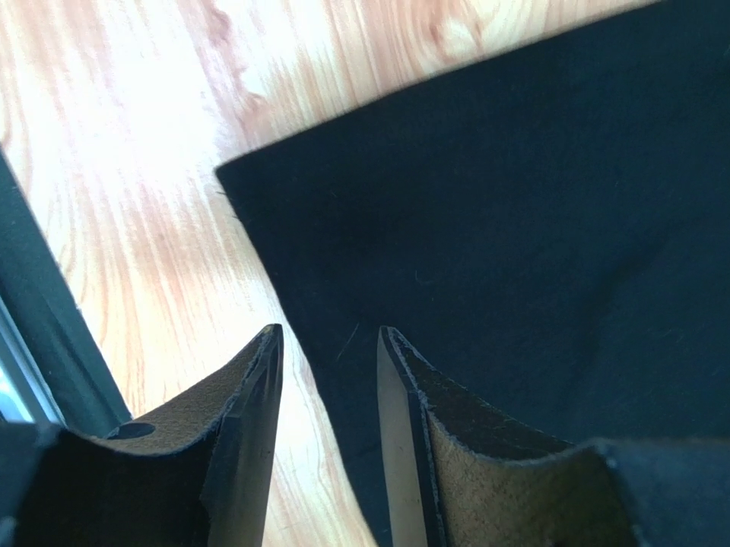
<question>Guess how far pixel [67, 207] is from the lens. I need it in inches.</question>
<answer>About 7 in</answer>
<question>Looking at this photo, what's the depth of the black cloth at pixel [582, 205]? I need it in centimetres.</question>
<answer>About 21 cm</answer>
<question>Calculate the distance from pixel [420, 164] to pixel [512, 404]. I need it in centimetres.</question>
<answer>About 12 cm</answer>
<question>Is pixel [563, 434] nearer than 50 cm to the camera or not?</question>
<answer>Yes</answer>
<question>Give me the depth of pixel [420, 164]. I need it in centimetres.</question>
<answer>About 19 cm</answer>
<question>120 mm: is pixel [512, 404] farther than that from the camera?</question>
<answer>Yes</answer>
